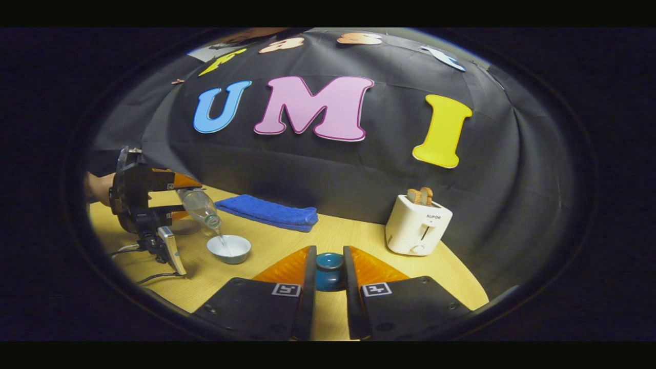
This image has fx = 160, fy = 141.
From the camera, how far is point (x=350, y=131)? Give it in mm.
roughly 416mm
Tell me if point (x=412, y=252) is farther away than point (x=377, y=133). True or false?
false
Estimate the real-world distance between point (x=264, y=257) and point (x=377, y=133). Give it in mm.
roughly 464mm
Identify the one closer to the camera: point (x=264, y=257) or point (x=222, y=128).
point (x=264, y=257)
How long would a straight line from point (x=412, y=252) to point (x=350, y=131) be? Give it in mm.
roughly 418mm
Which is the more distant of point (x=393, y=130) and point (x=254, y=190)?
point (x=254, y=190)
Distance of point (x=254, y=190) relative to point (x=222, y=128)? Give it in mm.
roughly 355mm
